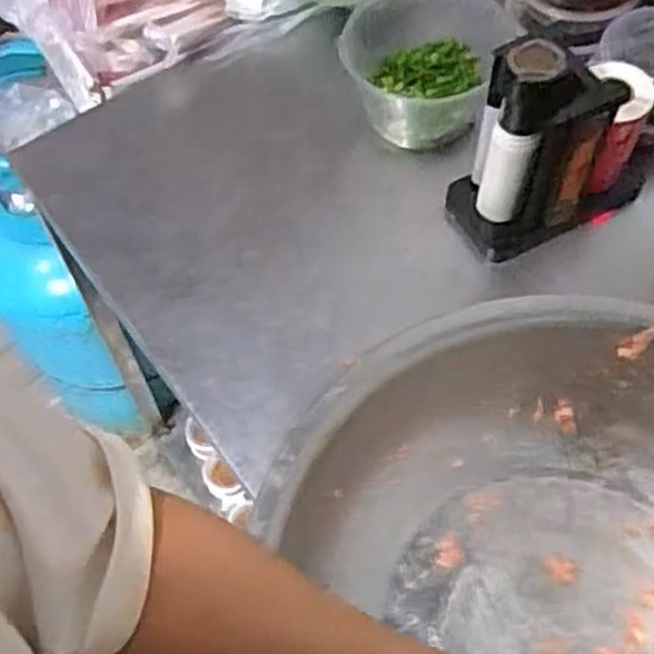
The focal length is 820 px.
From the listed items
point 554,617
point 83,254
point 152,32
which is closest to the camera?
point 554,617

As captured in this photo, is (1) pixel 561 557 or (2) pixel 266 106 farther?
(2) pixel 266 106

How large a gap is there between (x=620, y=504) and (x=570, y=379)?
0.096 m

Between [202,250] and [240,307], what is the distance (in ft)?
0.230

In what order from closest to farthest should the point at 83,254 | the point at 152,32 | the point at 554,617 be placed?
1. the point at 554,617
2. the point at 83,254
3. the point at 152,32

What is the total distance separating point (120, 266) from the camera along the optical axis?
2.235 feet

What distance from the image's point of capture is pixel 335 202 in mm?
730

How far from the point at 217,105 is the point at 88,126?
12.3 centimetres

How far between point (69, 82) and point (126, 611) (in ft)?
2.254

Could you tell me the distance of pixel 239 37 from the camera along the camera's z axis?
2.618 ft

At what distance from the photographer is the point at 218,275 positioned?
0.680 m

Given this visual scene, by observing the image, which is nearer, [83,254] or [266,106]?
[83,254]

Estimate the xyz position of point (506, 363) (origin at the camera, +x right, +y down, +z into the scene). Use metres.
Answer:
(0.115, 0.023, 0.534)

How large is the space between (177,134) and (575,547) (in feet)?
1.639

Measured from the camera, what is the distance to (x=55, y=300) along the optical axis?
3.355 feet

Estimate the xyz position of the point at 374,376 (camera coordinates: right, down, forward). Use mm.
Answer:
(29, 31, 511)

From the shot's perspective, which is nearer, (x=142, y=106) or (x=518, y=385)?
(x=518, y=385)

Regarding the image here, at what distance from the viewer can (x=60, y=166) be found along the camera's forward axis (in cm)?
74.0

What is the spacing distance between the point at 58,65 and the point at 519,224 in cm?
51.7

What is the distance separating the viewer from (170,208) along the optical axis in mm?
722

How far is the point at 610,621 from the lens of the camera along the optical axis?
524mm

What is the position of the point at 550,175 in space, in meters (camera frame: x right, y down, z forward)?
(0.159, -0.109, 0.601)

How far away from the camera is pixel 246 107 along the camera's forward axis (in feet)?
2.581
